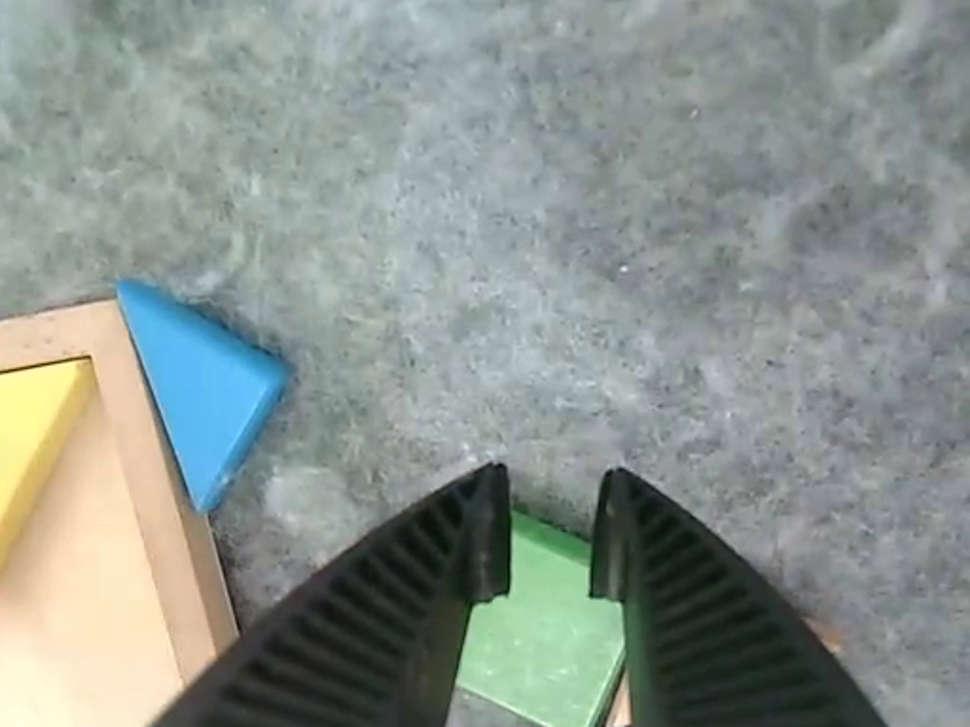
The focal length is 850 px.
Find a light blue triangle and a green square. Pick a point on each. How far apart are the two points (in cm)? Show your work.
Light blue triangle: pixel (203, 387), depth ≈ 16.6 cm
Green square: pixel (544, 652), depth ≈ 16.5 cm
Difference in the image plane ≈ 8.4 cm
Depth difference = 16.6 - 16.5 = 0.1 cm
Total distance = √(difference in the image plane² + depth difference²) = √(8.4² + 0.1²) = 8.4 cm
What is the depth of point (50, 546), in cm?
18.7
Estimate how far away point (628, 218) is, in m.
0.15
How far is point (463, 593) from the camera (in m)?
0.12
